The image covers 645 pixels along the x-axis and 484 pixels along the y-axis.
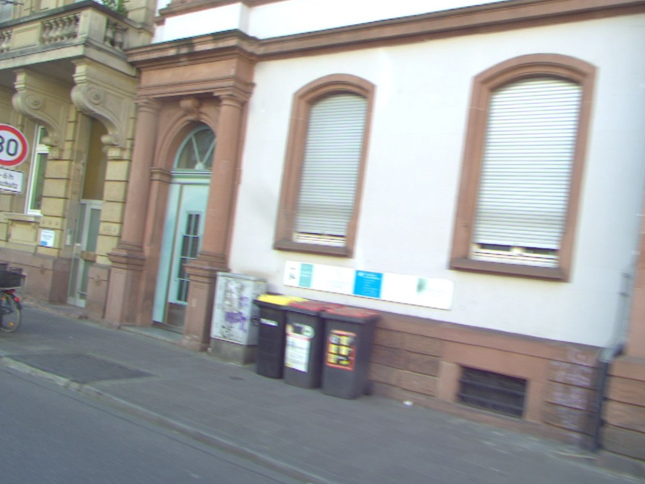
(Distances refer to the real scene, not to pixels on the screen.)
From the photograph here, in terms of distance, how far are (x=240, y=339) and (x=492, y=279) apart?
12.6 ft

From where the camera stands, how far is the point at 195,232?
11911mm

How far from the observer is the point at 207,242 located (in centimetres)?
919

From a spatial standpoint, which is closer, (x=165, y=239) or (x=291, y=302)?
(x=291, y=302)

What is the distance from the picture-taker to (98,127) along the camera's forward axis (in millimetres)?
12619

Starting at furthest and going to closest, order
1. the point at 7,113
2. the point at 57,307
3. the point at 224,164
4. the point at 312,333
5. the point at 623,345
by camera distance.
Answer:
the point at 7,113, the point at 57,307, the point at 224,164, the point at 312,333, the point at 623,345

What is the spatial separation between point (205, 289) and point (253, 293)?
115 cm

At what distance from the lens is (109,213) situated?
11351 millimetres

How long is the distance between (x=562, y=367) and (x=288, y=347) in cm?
341

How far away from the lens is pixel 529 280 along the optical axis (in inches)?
243

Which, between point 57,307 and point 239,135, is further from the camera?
point 57,307

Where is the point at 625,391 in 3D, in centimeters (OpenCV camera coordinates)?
(283, 134, 484)

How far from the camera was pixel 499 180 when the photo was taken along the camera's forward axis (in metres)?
6.80

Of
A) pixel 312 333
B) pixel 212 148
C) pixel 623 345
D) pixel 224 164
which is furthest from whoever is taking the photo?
pixel 212 148

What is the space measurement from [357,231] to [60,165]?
767 cm

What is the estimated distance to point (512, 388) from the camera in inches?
245

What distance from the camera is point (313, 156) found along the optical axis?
8.75 metres

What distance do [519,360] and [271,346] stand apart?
3283 mm

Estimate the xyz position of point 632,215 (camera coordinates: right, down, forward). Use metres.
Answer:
(3.27, -0.28, 5.58)

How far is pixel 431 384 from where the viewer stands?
6.65 metres

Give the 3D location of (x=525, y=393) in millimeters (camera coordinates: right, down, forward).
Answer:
(2305, 1655, 6037)

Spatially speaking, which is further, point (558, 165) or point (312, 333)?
point (312, 333)

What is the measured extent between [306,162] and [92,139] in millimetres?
5964
